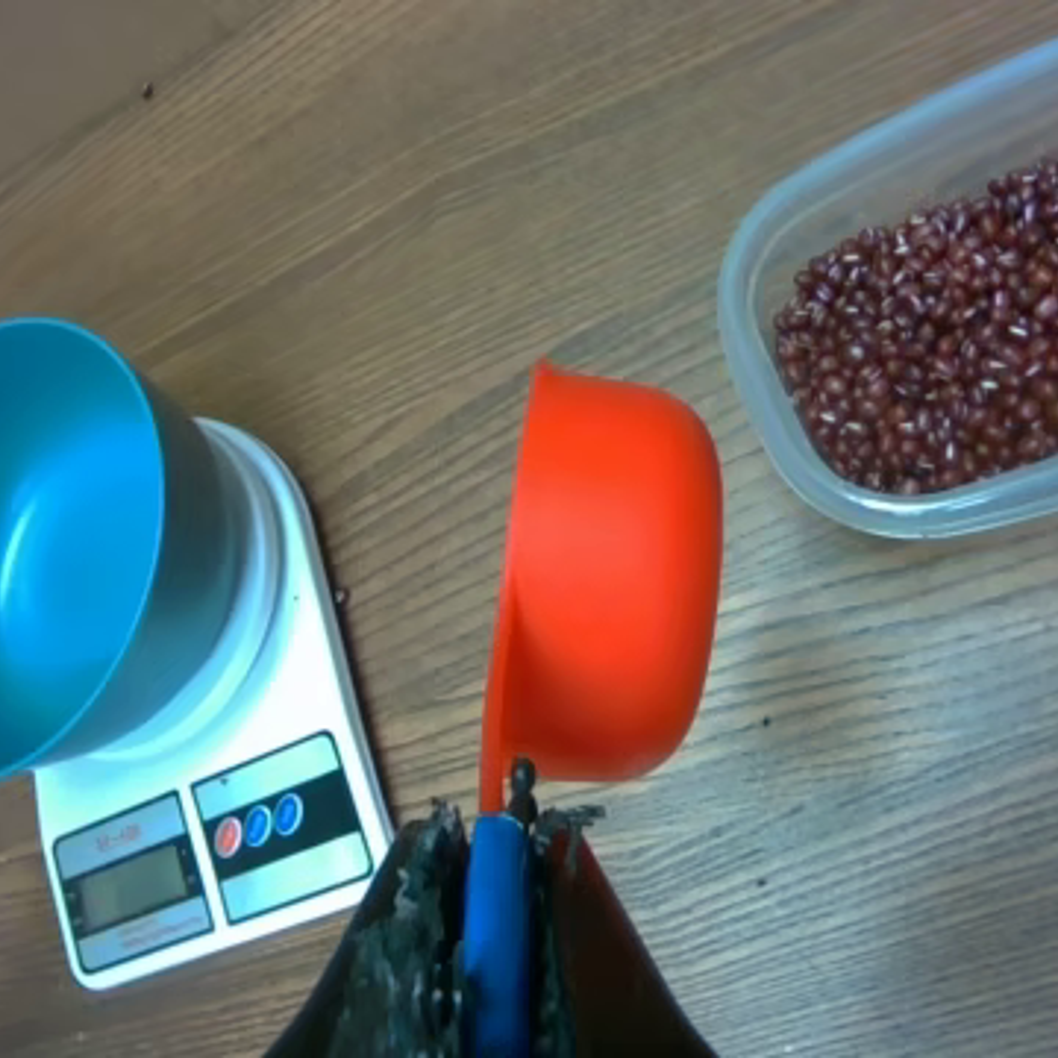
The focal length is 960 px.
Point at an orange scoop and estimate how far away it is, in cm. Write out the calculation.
Position in the image: (618, 539)
Edge pixels: (584, 776), (636, 385)
Span in pixels = sqrt((636 - 584)^2 + (776 - 385)^2) = 394 px
Physical span: about 5.3 cm
Distance = focal length * physical span / span in pixels = 960 * 5.3 / 394 = 12.9 cm
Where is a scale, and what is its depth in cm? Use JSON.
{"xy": [213, 821], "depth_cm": 36.9}
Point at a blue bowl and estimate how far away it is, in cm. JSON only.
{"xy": [36, 548], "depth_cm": 40.7}
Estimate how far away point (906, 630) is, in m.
0.310
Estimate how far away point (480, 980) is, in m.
0.067
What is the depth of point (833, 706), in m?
0.314
